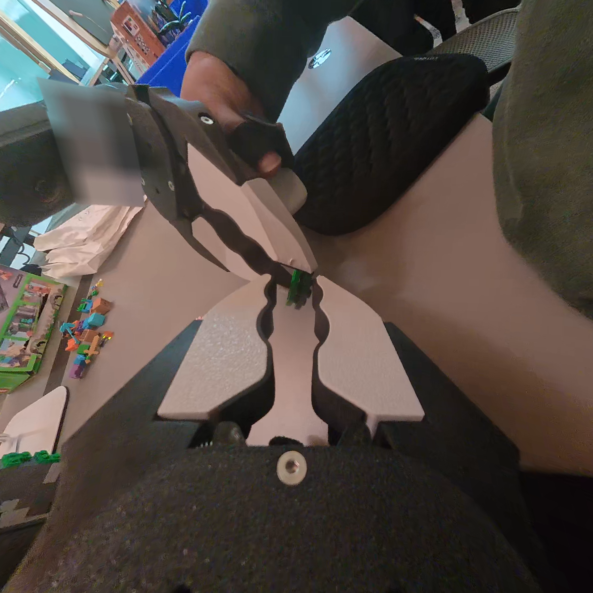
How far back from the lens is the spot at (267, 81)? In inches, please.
7.1 in
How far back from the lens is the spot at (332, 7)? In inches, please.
7.8 in
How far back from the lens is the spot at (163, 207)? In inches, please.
7.1 in
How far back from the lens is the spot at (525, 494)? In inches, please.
3.8 in
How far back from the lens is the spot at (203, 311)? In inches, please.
10.2 in
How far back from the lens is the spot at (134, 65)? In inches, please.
28.9 in
